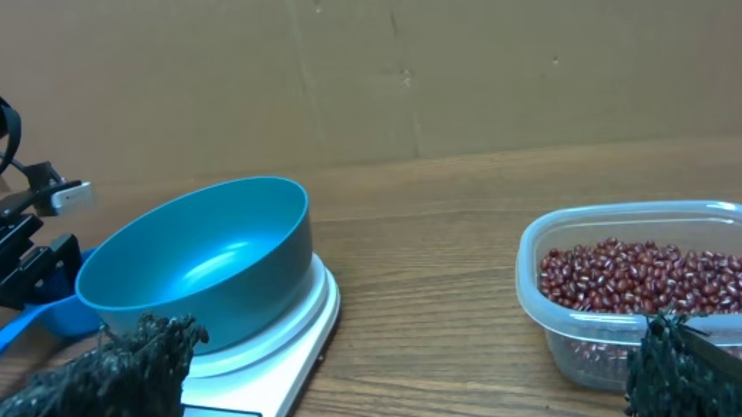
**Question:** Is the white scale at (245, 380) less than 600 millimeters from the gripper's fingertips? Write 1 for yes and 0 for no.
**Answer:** 1

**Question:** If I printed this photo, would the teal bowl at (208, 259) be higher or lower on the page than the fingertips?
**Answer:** Higher

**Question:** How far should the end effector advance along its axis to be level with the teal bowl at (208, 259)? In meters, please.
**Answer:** 0.269 meters

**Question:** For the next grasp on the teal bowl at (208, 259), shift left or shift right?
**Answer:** Left

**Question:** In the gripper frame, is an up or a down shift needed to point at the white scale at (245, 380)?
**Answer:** Down

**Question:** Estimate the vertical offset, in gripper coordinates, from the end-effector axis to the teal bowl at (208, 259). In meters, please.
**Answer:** Down by 0.170 meters

